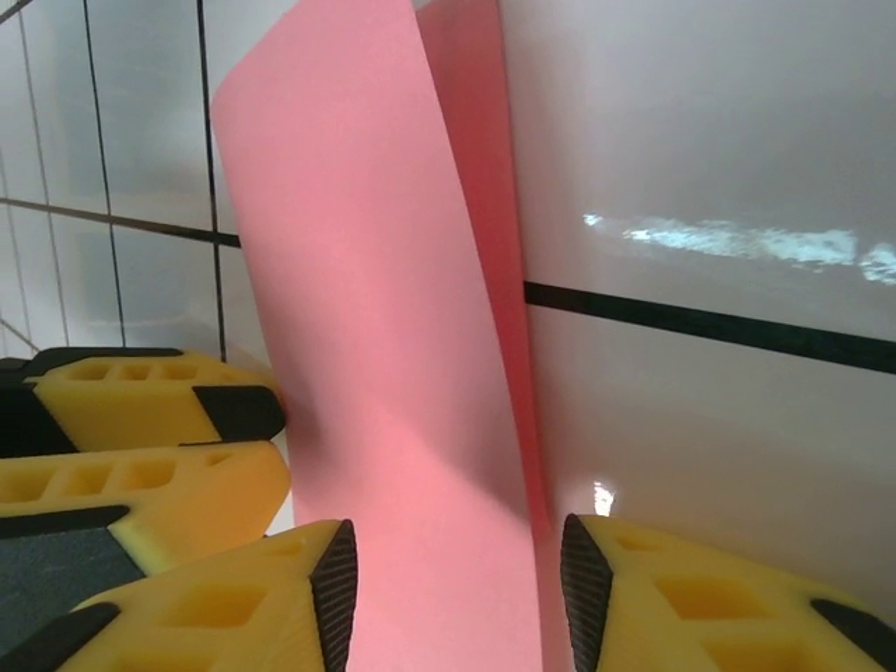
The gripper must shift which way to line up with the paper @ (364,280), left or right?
left
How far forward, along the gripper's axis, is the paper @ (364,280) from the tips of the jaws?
5.0 cm
